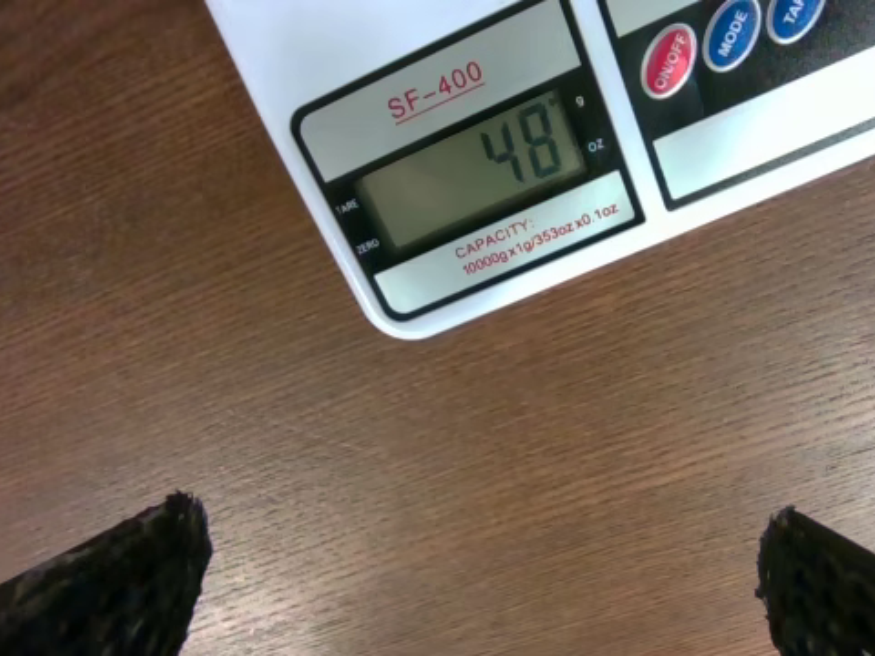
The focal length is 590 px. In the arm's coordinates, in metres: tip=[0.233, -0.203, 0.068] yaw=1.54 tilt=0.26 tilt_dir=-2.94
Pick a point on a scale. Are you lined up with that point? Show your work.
Scale: at (513, 137)
Spot straight below the gripper: (508, 393)
Offset right in the image: about 0.001 m
Offset up in the image: about 0.069 m
Image right, in the arm's axes = (cos(yaw), sin(yaw)) = (cos(1.54), sin(1.54)) = (0.031, 1.000)
Image up, in the arm's axes = (-sin(yaw), cos(yaw)) = (-1.000, 0.031)
Move = offset right * image right + offset up * image up = 0.001 * (0.031, 1.000) + 0.069 * (-1.000, 0.031) = (-0.069, 0.003) m
New position = tip + move = (0.233, -0.203) + (-0.069, 0.003) = (0.164, -0.200) m
Length of the move = sqrt((-0.069)^2 + 0.003^2) = 0.069 m
Lined up (within 0.02 m)? 0.069 >= 0.02, so no
